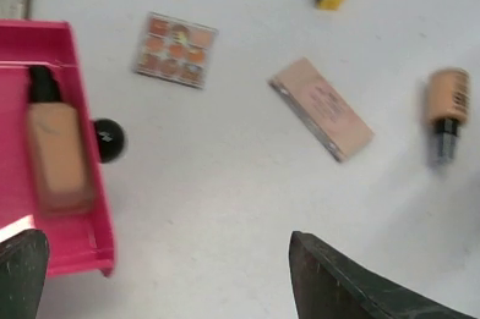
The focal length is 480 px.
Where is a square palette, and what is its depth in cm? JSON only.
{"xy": [174, 49], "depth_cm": 46.9}
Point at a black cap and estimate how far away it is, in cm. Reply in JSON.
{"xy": [43, 87], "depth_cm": 31.1}
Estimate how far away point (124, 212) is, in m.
0.42
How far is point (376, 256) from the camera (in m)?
0.44
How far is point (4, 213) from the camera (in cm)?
29.6
